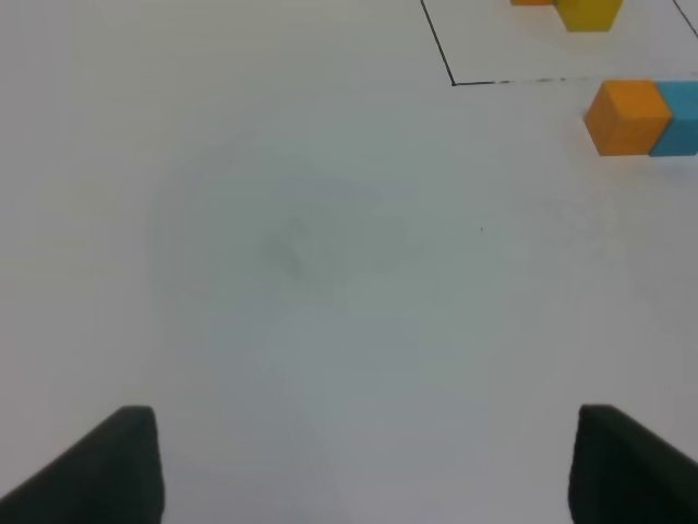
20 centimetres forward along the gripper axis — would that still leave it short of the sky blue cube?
Yes

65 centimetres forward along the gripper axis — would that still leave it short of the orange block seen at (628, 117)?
No

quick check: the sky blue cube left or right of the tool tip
Right

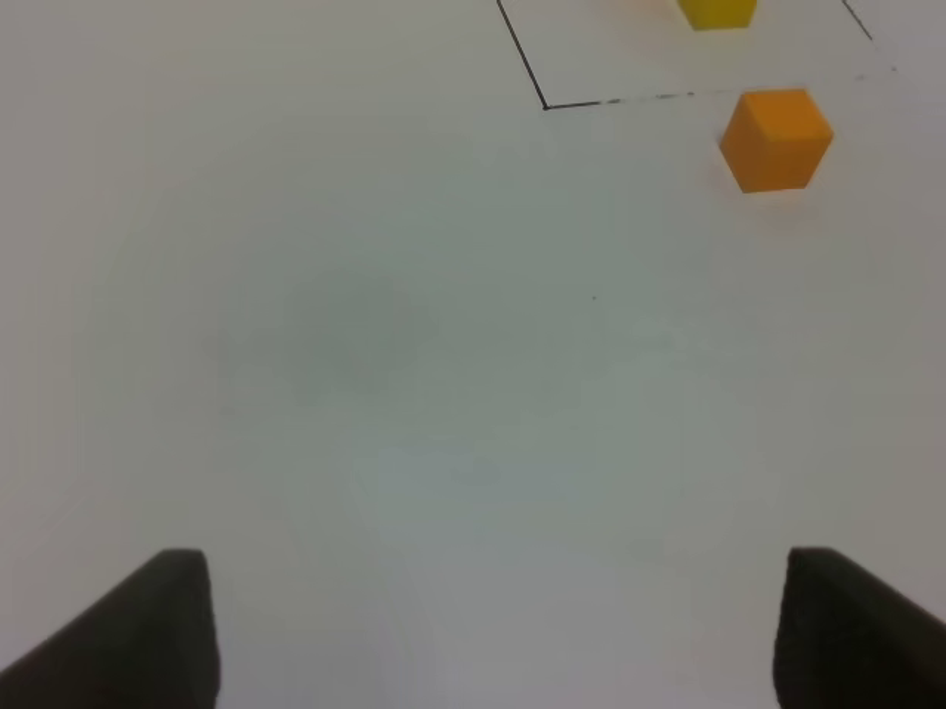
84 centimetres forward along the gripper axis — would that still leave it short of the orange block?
No

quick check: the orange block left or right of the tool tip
Right

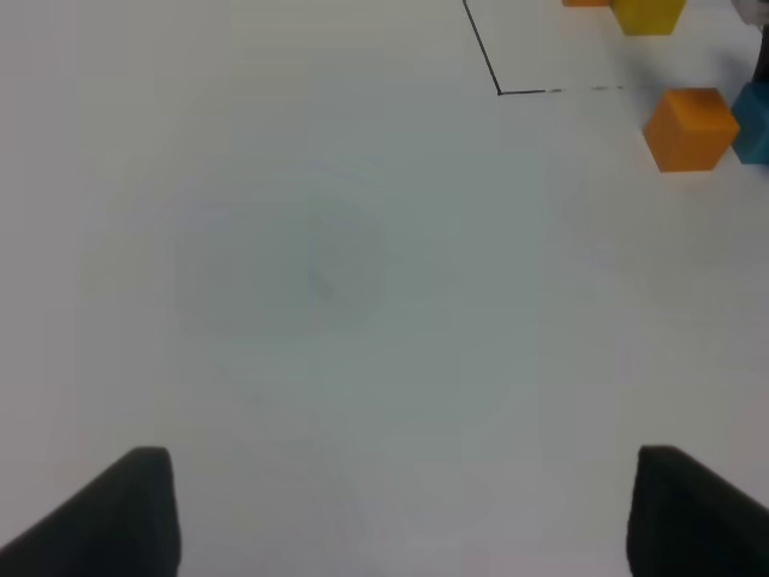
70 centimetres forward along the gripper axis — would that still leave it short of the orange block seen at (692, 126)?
No

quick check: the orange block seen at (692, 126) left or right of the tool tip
Right

